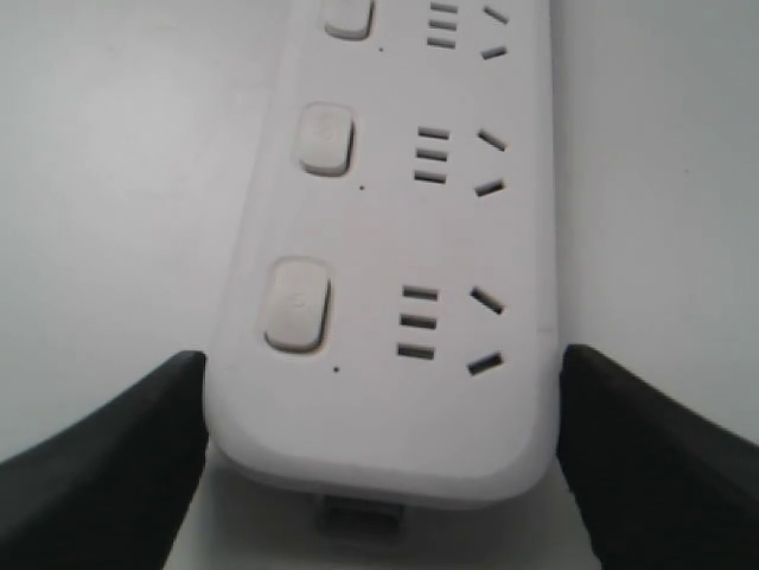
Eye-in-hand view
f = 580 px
The power strip at (418, 398) lies roughly 12 mm from the fingertips.
